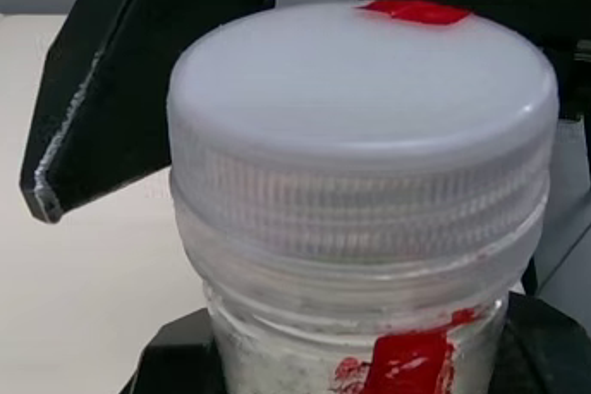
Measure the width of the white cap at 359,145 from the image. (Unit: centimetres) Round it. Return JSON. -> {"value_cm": 3}
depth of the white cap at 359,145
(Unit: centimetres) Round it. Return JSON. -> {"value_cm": 5}
